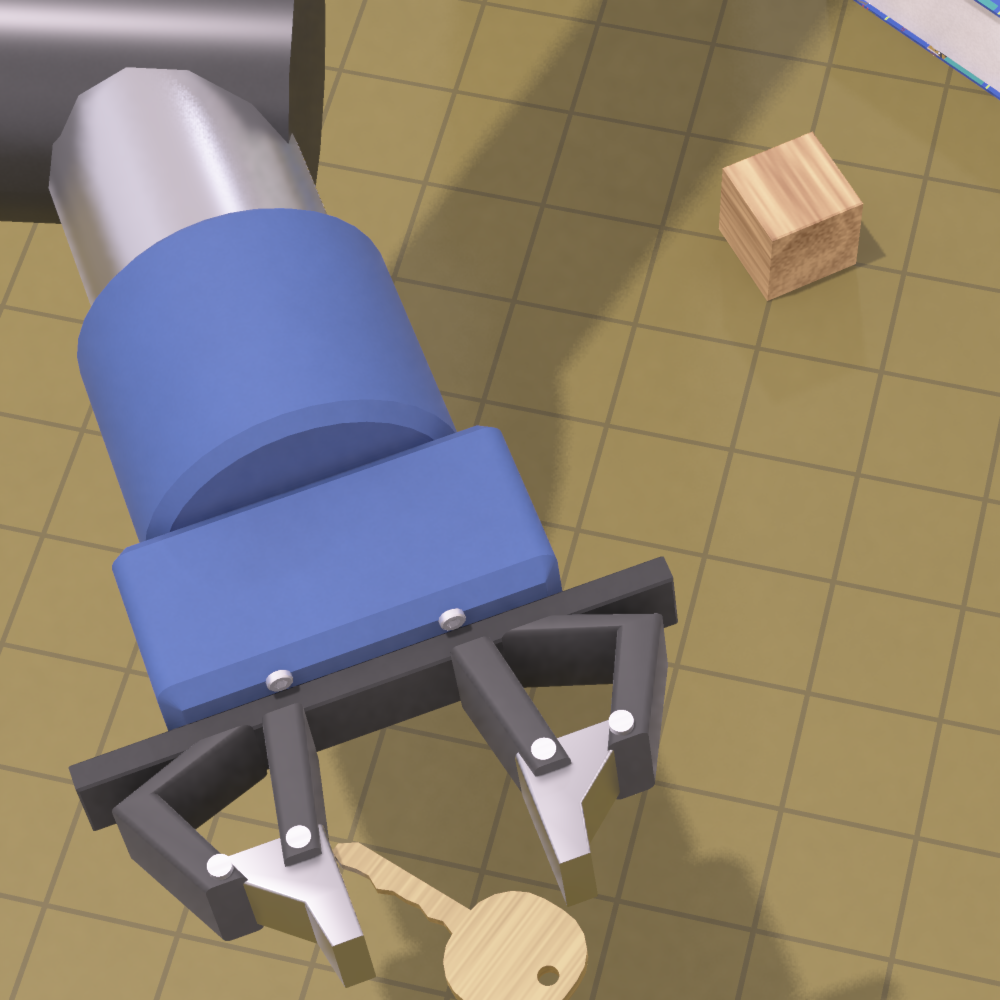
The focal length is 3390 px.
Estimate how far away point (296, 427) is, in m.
0.636
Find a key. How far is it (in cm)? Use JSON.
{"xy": [487, 934], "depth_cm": 60.6}
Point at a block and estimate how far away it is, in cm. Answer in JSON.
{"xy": [790, 215], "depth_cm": 88.5}
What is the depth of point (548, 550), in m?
0.633
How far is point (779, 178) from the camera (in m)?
0.891
